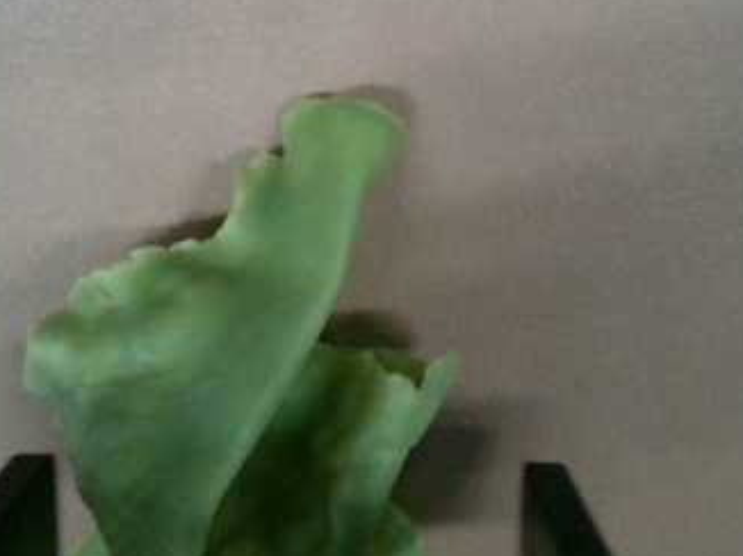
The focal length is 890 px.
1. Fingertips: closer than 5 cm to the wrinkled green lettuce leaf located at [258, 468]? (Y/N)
Y
